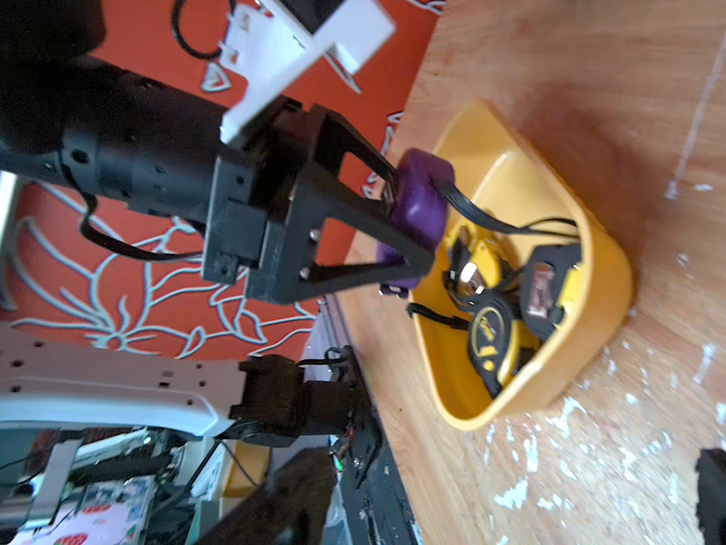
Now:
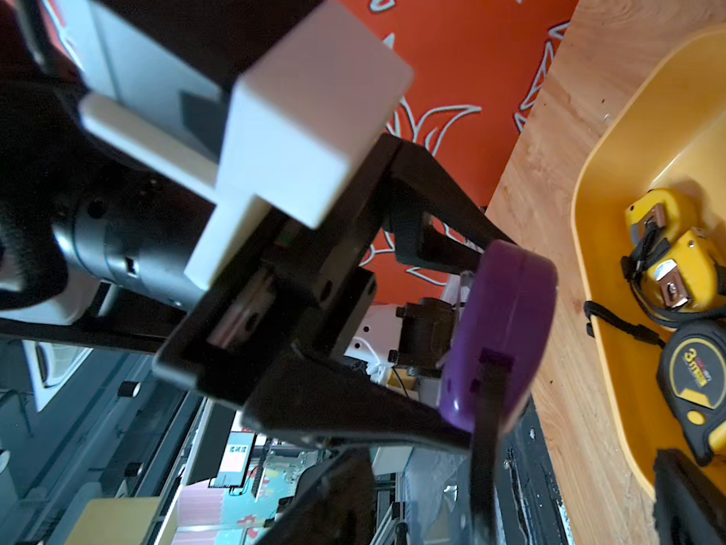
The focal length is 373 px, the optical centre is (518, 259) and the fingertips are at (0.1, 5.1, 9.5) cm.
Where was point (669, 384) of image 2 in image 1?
[473, 350]
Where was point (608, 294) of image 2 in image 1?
[429, 299]
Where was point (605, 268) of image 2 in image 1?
[430, 283]
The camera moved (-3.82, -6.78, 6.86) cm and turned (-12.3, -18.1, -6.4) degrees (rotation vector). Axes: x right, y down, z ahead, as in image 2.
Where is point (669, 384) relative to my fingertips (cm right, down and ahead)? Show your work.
Match in image 1: (473, 350)
Lens distortion: small
Corrected for the turn = (473, 350) rotated by (12.3, 18.1, 6.4) degrees = (587, 269)
Shift in y = 269 − 384 = -115 px
Pixels from centre = 269 − 259 = 10 px
Depth = (focal length × move down − pixels from centre × move ahead) / shift = (373 × (-6.78) − 10 × 6.86) / (-115) = (-2528.94 − 68.6) / (-115) = -2597.54 / (-115) = 22.6 cm
Right of the camera ≈ 9.2 cm
Down from the camera ≈ 7.1 cm
From the fingertips = (right, down, depth) − fingertips = (9.2, 7.1, 22.6) − (0.1, 5.1, 9.5) = (9.1, 2.0, 13.1) cm
Between the fingers? no
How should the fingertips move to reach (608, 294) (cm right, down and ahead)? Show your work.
Match in image 1: (429, 299)
Lens distortion: small
Corrected for the turn = (429, 299) rotated by (12.3, 18.1, 6.4) degrees = (549, 215)
Shift in y = 215 − 294 = -79 px
Pixels from centre = 215 − 259 = -44 px
Depth = (focal length × move down − pixels from centre × move ahead) / shift = (373 × (-6.78) − (-44) × 6.86) / (-79) = (-2528.94 − (-301.84)) / (-79) = -2227.1 / (-79) = 28.2 cm
Right of the camera = (x − centre x) × depth / focal length = (608 − 518) × 28.2 / 373 = 6.8 cm
Down from the camera = (y − centre y) × depth / focal length = (294 − 259) × 28.2 / 373 = 2.6 cm
From the fingertips = (right, down, depth) − fingertips = (6.8, 2.6, 28.2) − (0.1, 5.1, 9.5) = (6.7, -2.5, 18.7) cm
Between the fingers? no
